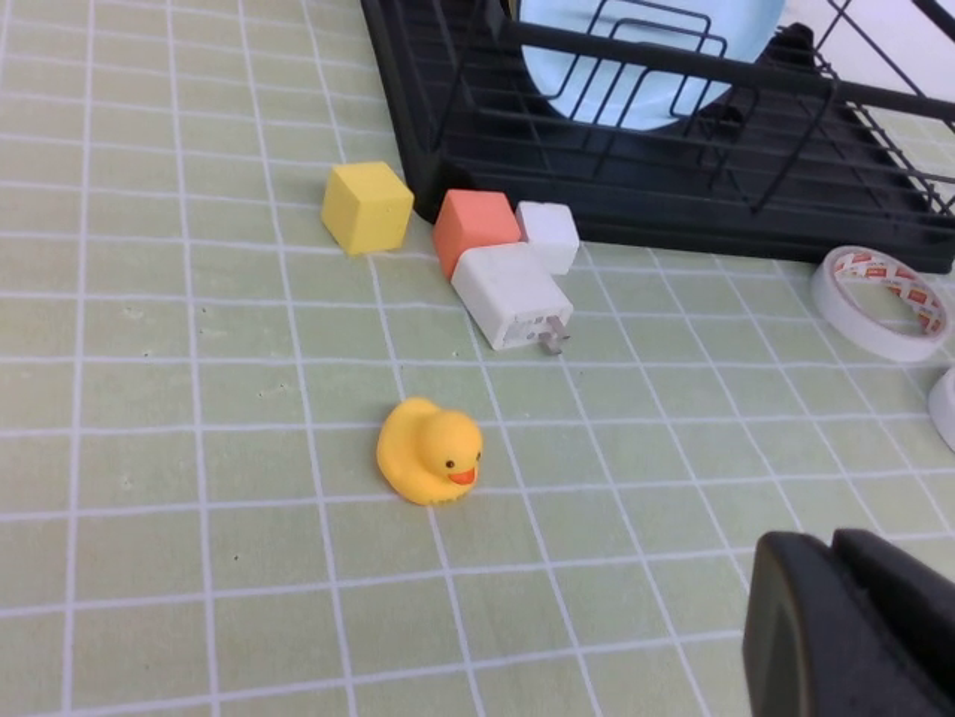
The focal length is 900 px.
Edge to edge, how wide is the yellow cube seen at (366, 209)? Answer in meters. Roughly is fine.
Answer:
0.05 m.
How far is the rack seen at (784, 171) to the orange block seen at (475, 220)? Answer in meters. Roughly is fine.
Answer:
0.21 m.
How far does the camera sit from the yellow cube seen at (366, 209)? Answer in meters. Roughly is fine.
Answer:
0.48 m.
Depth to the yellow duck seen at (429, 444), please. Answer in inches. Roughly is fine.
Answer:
15 in.
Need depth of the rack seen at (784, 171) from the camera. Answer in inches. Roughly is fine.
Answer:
22 in.
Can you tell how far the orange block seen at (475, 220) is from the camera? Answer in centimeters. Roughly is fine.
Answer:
49 cm.
